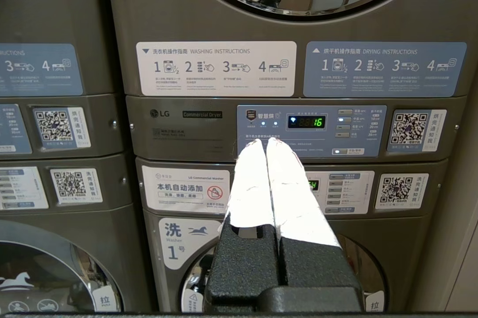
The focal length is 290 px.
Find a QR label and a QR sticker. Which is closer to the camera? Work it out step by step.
QR label: at (75, 181), depth ≈ 63.4 cm
QR sticker: at (410, 122), depth ≈ 55.3 cm
Compare the depths: 55.3 < 63.4
Closer to the camera: QR sticker
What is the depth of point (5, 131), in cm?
57.6
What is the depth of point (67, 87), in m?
0.56
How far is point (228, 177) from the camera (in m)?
0.60
